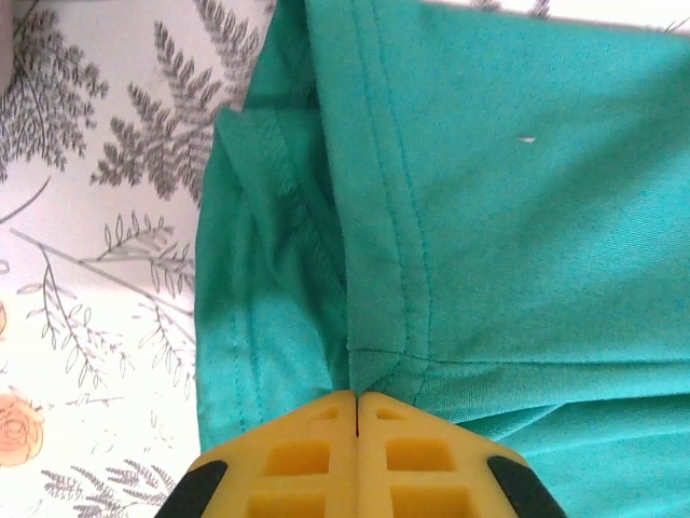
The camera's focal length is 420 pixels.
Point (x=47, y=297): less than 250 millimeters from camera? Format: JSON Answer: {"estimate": true}
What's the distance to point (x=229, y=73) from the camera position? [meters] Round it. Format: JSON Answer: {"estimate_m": 0.13}
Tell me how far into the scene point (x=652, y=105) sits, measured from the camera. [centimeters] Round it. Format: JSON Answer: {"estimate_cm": 14}
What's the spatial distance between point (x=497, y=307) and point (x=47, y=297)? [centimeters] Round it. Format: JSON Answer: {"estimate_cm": 15}
